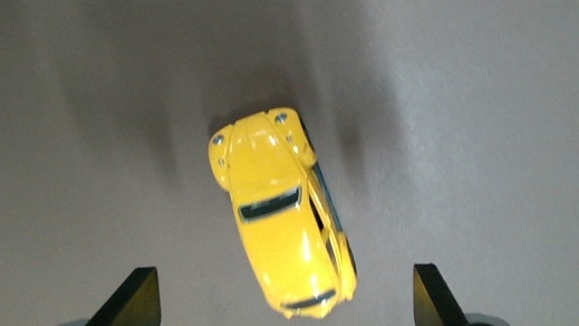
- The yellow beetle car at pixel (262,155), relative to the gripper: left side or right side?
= left
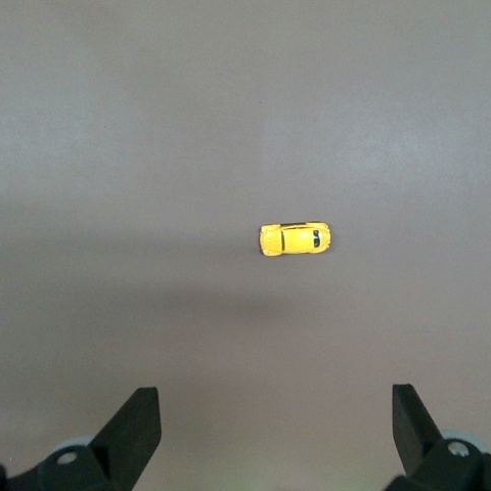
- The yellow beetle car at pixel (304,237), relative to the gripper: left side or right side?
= right
